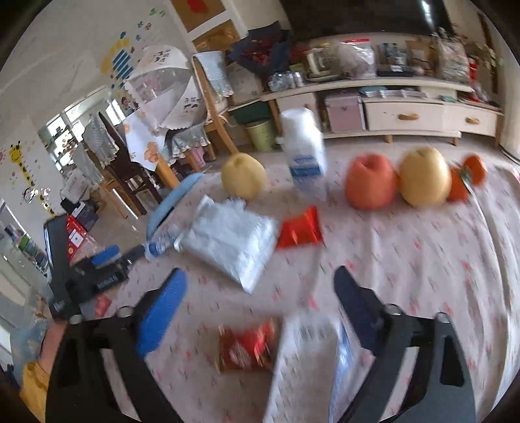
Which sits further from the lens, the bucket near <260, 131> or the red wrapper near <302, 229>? bucket
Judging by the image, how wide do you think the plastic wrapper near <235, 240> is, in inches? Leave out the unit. 3.4
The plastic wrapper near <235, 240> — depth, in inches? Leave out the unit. 9.8
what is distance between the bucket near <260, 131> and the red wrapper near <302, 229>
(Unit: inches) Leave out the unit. 51.6
